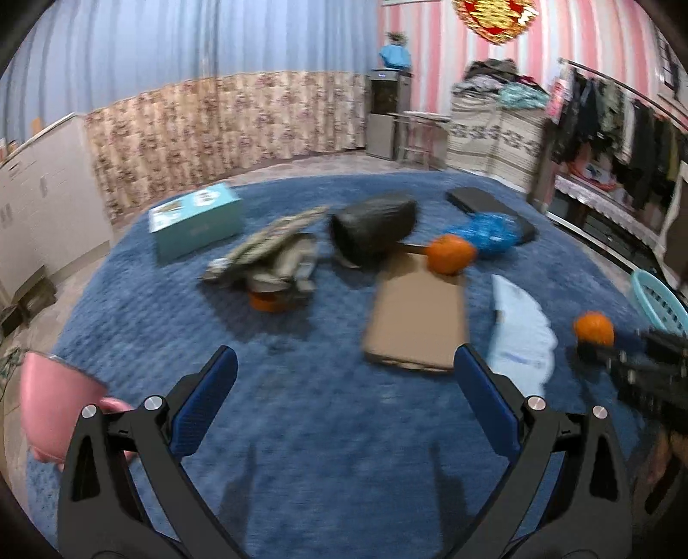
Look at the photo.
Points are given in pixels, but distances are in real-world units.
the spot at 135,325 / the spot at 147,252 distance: 13.4 cm
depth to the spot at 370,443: 13.3 cm
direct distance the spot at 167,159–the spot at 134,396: 224.9 cm
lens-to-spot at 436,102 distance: 224.1 cm
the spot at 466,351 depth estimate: 9.8 cm
